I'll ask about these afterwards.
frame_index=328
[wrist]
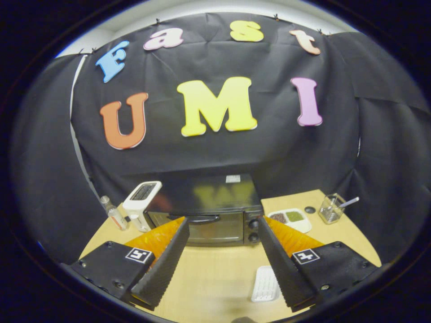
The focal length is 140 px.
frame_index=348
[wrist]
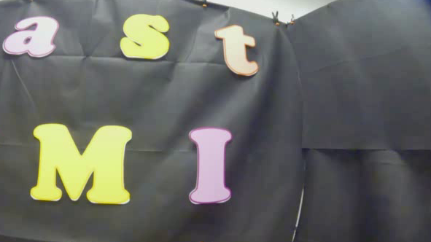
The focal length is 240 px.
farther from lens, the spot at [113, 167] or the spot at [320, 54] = the spot at [320, 54]
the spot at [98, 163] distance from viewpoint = 678 mm
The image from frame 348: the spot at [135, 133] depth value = 749 mm
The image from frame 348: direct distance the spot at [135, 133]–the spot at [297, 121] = 651 mm
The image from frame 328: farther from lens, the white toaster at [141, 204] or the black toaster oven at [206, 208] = the white toaster
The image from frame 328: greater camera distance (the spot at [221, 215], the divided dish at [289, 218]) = the divided dish at [289, 218]
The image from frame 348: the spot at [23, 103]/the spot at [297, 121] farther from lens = the spot at [297, 121]
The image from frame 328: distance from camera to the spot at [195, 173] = 674 mm
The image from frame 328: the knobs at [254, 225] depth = 324 mm
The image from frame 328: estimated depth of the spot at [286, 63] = 493 mm
